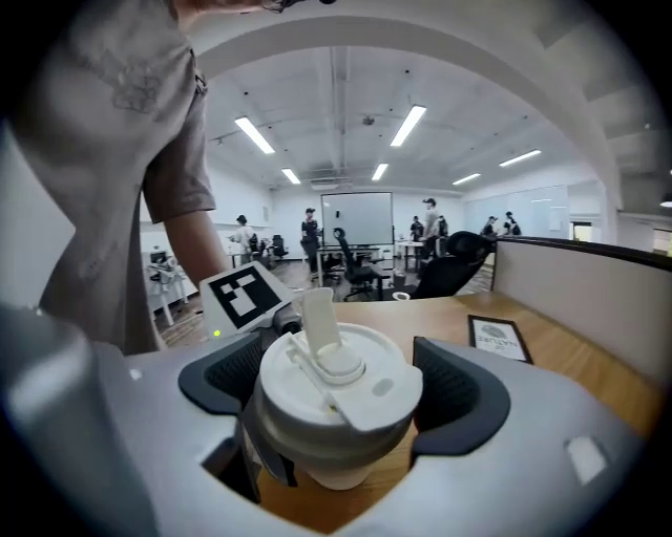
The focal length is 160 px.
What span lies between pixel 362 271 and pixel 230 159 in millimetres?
4514

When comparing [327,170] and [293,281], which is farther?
[327,170]

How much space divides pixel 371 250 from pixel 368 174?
12.686 feet

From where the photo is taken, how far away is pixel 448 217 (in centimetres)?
528.2

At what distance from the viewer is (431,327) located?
0.395 metres

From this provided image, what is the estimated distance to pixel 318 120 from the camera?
264.8cm

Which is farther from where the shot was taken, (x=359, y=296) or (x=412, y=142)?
(x=412, y=142)

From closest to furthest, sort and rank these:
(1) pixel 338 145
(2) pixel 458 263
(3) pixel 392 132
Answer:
(2) pixel 458 263
(3) pixel 392 132
(1) pixel 338 145

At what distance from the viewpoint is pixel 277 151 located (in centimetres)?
366.9

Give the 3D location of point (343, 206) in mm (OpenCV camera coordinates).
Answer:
(141, -976, 2607)

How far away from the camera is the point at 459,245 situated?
654 mm

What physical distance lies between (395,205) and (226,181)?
551.9 cm

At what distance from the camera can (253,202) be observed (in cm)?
482.6

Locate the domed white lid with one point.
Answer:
(338, 391)

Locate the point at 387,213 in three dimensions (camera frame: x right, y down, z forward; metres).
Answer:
(0.891, -0.850, 2.558)

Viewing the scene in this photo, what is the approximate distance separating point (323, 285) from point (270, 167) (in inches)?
164.07

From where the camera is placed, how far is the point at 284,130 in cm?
285.3

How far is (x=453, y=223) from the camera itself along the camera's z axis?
5305mm
